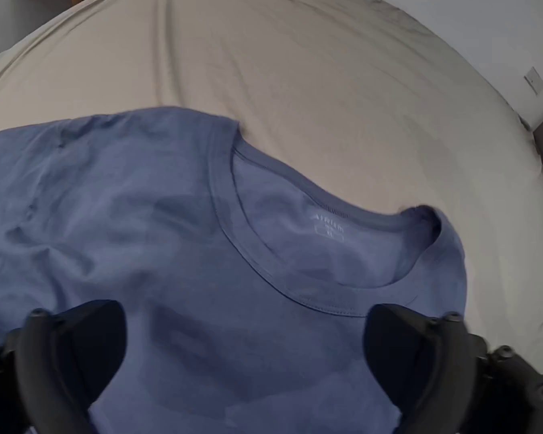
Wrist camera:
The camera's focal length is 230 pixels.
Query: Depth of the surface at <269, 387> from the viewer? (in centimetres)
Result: 12.1 centimetres
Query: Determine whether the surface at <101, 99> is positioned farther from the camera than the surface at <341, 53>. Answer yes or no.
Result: No
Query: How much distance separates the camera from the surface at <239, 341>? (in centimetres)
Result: 12.6 centimetres
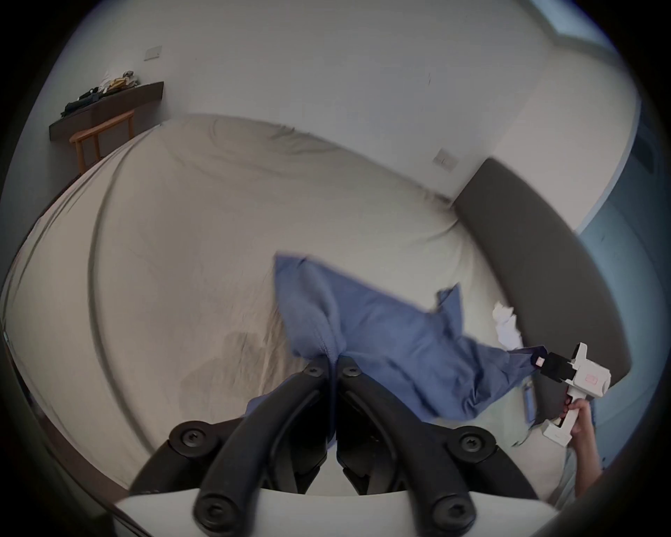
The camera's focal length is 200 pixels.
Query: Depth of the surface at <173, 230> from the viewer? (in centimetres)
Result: 33.6 centimetres
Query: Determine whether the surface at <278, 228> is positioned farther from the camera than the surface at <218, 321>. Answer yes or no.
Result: Yes
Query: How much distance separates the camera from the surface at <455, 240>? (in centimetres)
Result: 88.8 centimetres
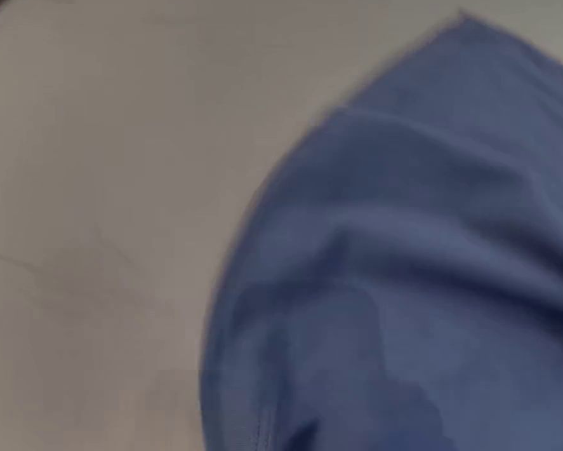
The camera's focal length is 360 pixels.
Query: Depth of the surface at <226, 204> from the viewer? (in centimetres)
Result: 14.8 centimetres
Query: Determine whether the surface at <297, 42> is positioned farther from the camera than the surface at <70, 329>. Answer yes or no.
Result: Yes
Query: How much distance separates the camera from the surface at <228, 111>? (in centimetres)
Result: 17.8 centimetres
